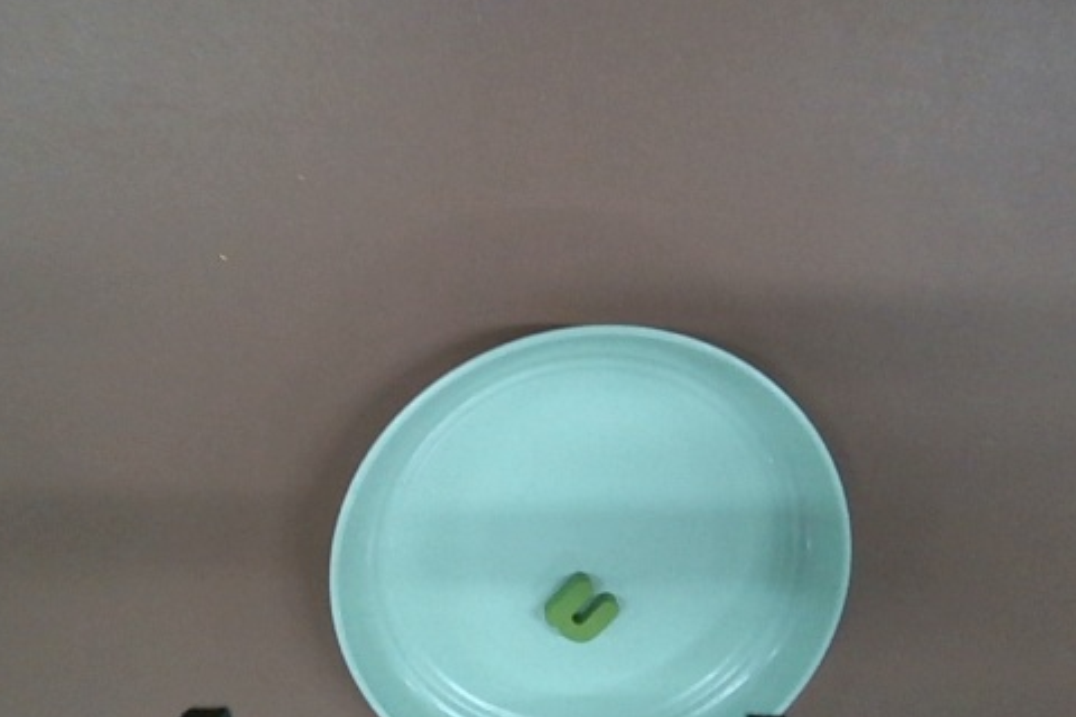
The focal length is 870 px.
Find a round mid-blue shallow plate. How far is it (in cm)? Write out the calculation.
Position in the image: (628, 458)
Opposite edges: (332, 563), (848, 563)
Apparent size = 848 - 332 = 516 px
Actual size ≈ 19.6 cm
Distance = focal length × actual size / apparent size = 870 × 19.6 / 516 = 33.0 cm
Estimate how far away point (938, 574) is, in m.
0.369
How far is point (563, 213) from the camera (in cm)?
31.2
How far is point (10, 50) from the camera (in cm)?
28.1
